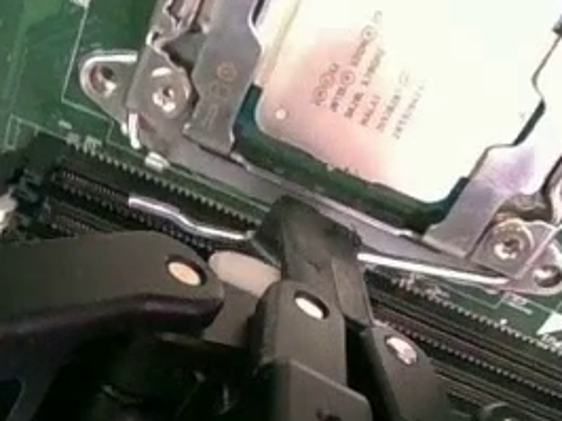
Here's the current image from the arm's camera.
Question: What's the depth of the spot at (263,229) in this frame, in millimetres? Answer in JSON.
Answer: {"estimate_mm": 157}

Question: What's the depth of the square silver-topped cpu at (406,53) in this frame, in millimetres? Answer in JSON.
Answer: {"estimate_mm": 144}

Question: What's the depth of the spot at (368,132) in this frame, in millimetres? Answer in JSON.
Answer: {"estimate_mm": 152}

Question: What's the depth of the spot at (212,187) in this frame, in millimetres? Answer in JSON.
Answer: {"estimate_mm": 169}

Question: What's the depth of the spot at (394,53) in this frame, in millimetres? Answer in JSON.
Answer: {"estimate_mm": 145}

